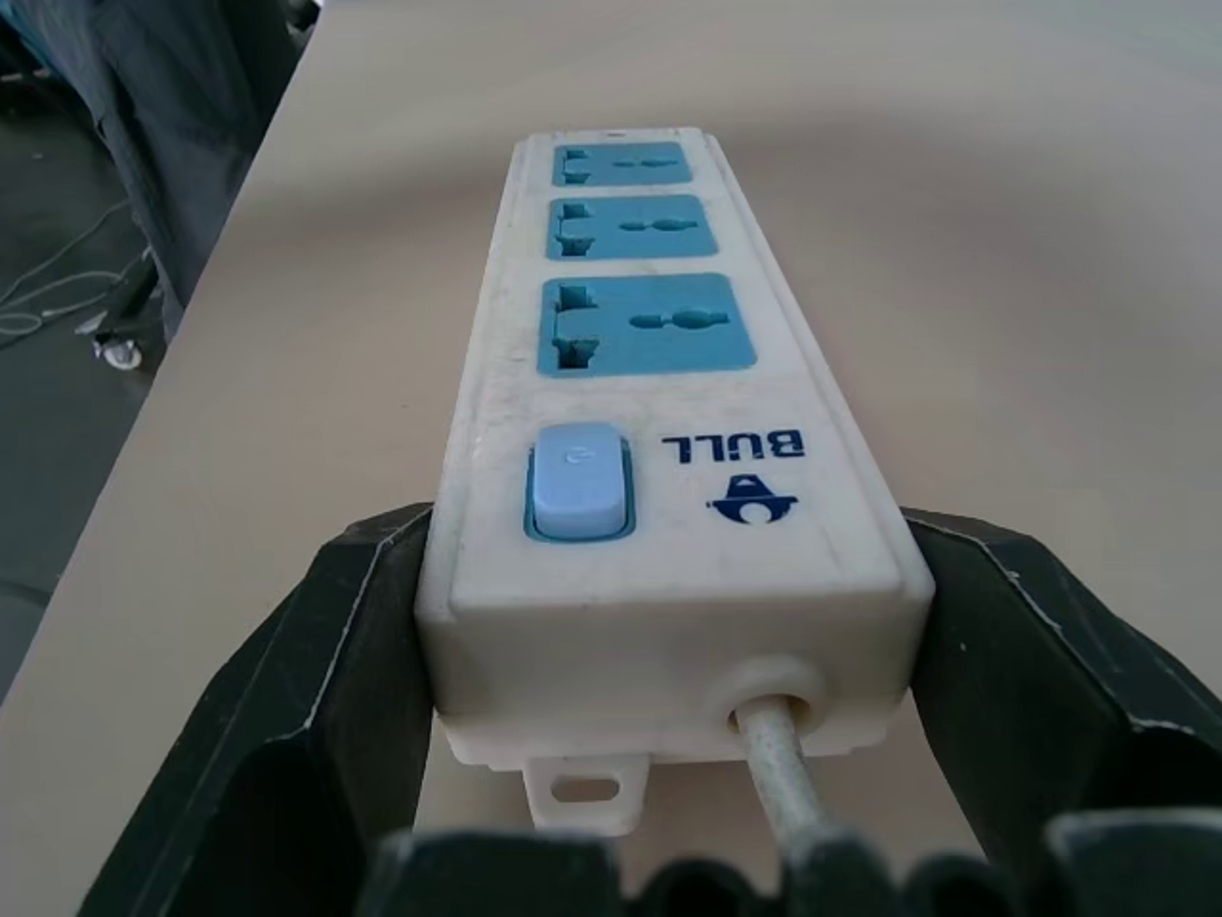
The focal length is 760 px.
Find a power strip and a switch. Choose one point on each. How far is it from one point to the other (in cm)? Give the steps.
Power strip: pixel (673, 543), depth ≈ 8.2 cm
Switch: pixel (579, 488), depth ≈ 8.6 cm
Difference in the image plane ≈ 1.2 cm
Depth difference = 8.6 - 8.2 = 0.4 cm
Distance = sqrt(difference in the image plane^2 + depth difference^2) = sqrt(1.2^2 + 0.4^2) = 1.3 cm
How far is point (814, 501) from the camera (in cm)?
8.7
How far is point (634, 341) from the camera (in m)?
0.116
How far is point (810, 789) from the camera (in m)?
0.076
